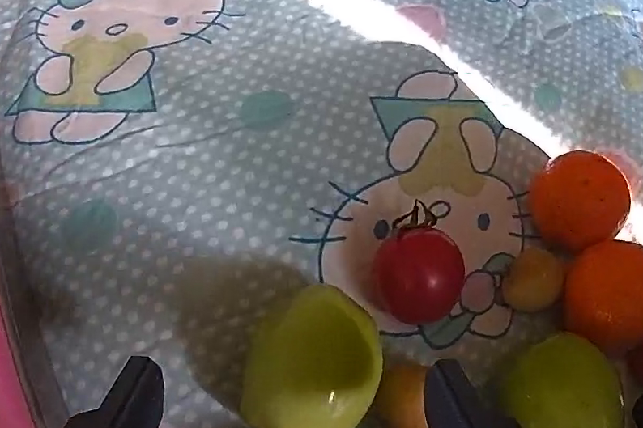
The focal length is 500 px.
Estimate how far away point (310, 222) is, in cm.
17.5
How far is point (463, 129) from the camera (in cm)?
19.8
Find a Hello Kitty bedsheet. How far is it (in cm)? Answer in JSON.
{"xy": [228, 72], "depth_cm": 19.8}
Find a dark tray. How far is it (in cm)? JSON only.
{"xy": [6, 249], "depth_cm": 13.9}
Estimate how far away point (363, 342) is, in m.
0.136
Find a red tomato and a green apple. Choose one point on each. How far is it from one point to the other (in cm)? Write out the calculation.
Red tomato: at (419, 274), depth ≈ 15.4 cm
Green apple: at (313, 379), depth ≈ 13.0 cm
Offset across the image ≈ 4.3 cm
Depth offset = 15.4 − 13.0 = 2.4 cm
Total distance = √(offset across the image² + depth offset²) = √(4.3² + 2.4²) = 4.9 cm
